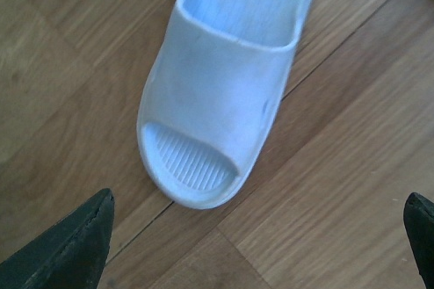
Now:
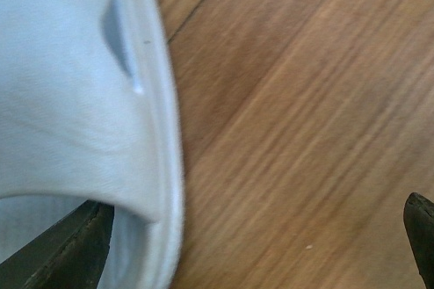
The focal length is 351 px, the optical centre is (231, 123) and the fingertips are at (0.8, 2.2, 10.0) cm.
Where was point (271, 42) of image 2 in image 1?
[369, 73]
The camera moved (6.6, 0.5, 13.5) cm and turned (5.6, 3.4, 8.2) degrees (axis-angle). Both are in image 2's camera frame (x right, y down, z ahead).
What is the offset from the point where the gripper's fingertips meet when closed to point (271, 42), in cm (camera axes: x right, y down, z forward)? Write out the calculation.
In image 1: (369, 73)
Lens distortion: small
Without the rotation = (369, 73) rotated by (-5.6, -3.4, -8.2) degrees = (338, 91)
Disparity in x = 338 - 271 = 67 px
Pixels from centre = 338 - 231 = 107 px
Depth = (focal length * move right - pixels from centre * move ahead) / disparity = (351 * 6.6 - 107 * 13.5) / 67 = (2316.6 - 1444.5) / 67 = 872.1 / 67 = 13.0 cm
Right of the camera = (x - centre x) * depth / focal length = (271 - 231) * 13.0 / 351 = 1.5 cm
Down from the camera = (y - centre y) * depth / focal length = (42 - 123) * 13.0 / 351 = -3.0 cm
Offset = (right, down, depth) - fingertips = (1.5, -3.0, 13.0) - (0.8, 2.2, 10.0) = (0.7, -5.2, 3.0) cm
Would closing now pinch that exact spot? no
